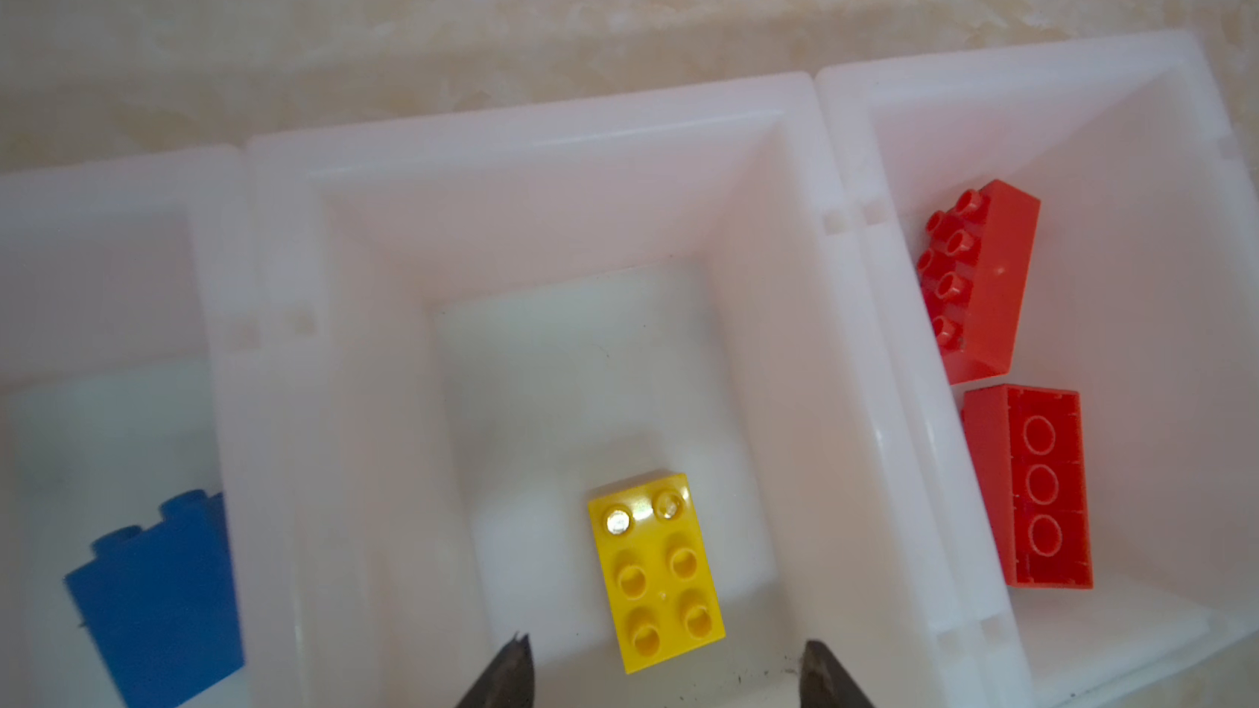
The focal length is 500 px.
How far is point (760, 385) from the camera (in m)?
0.159
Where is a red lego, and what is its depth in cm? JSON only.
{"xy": [1021, 423], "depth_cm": 17.6}
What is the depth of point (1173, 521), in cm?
16.2
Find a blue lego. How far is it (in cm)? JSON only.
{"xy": [152, 595], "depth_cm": 12.0}
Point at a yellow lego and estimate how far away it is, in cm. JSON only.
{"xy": [644, 520], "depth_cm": 15.2}
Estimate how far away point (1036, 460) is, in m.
0.176
